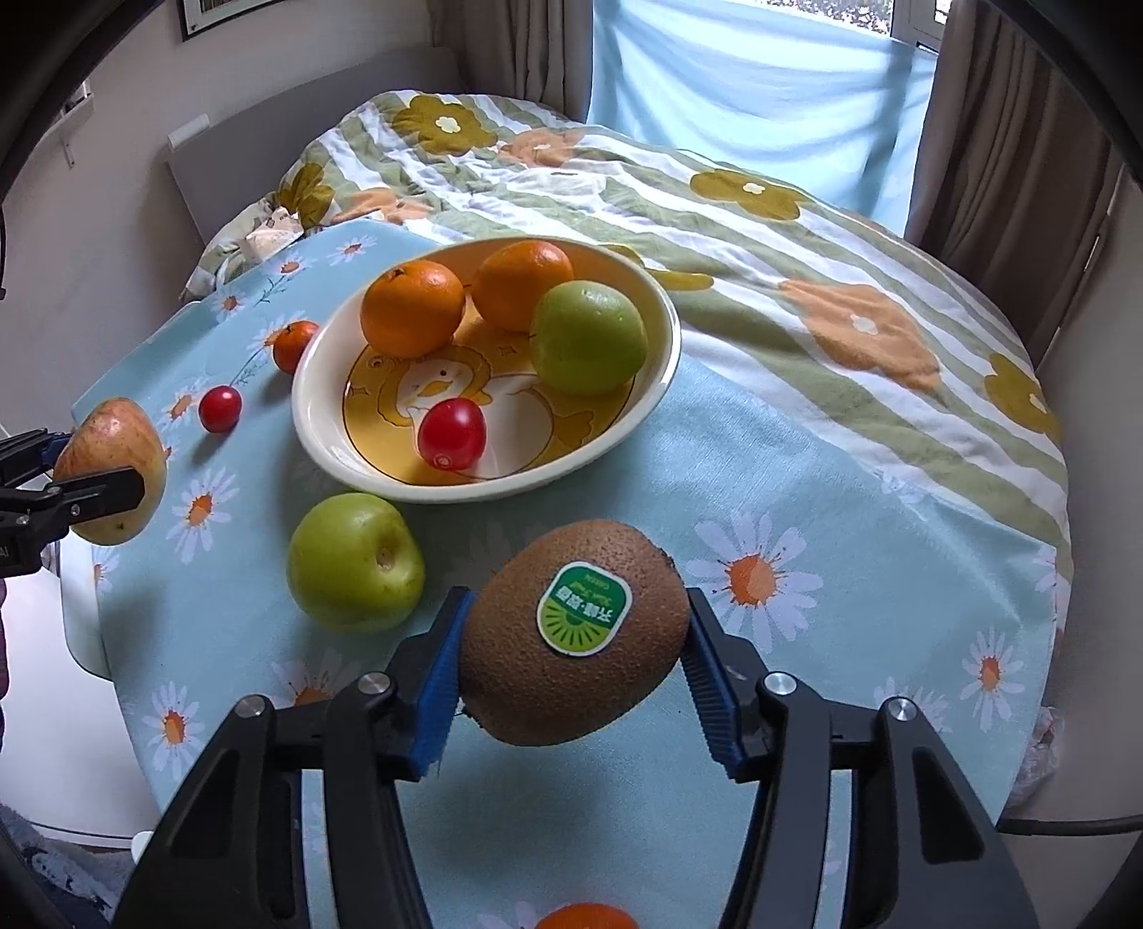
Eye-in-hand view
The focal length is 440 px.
Not the pixel distance, the real one: how far is the green fruit near (588, 338) from the stickered kiwi near (572, 633), in cm? No need to be exact.
That's roughly 13 cm.
Quick one: depth of the stickered kiwi near (572, 633), in cm? No need to be exact.
The camera is 9 cm from the stickered kiwi near (572, 633).
Can I get the width of the green fruit near (588, 338), in cm? No need to be exact.
I'd put it at 5 cm.
Report the depth value at the green fruit near (588, 338). Report lengths in cm. No need to be exact.
Its depth is about 18 cm.
